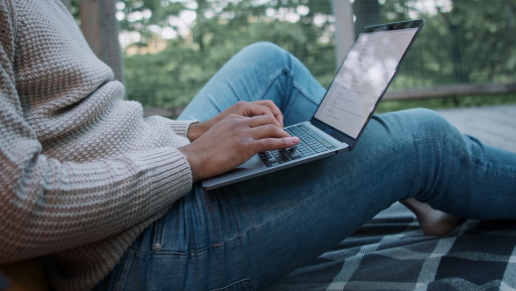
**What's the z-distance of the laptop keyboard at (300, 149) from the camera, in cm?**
Roughly 87.3 cm.

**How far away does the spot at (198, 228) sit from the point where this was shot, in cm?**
The depth is 80.1 cm.

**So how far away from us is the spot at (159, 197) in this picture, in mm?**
771 mm or so.

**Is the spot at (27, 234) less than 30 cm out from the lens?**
No

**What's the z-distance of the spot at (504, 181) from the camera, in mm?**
It's 996 mm away.

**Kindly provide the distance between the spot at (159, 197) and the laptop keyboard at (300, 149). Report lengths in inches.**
About 8.4 in apart.

